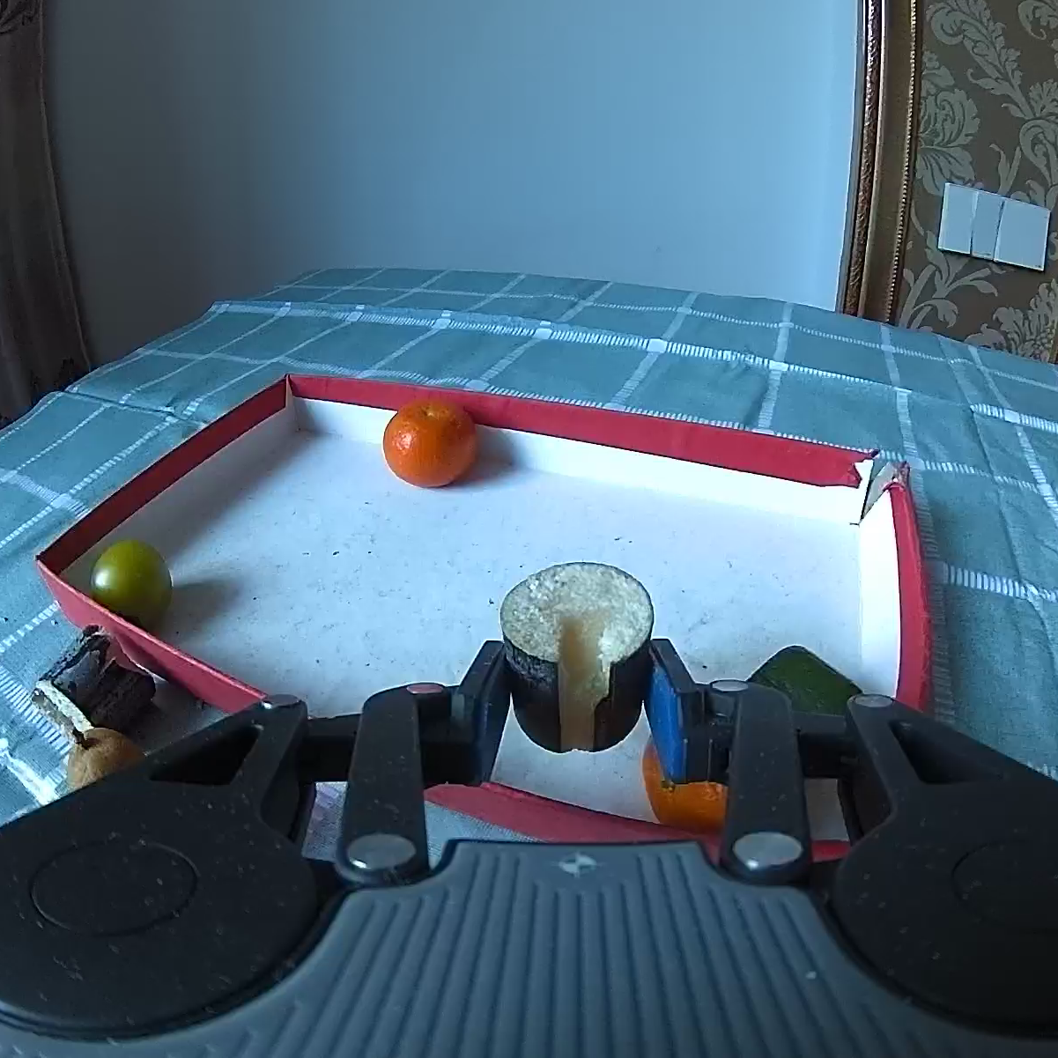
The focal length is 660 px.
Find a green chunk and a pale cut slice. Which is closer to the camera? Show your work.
Green chunk: pixel (814, 685), depth ≈ 17.0 cm
Pale cut slice: pixel (580, 618), depth ≈ 12.9 cm
Depths: 12.9 < 17.0
Closer to the camera: pale cut slice
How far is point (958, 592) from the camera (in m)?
0.245
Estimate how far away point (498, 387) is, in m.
0.414
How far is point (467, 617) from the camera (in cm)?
23.7
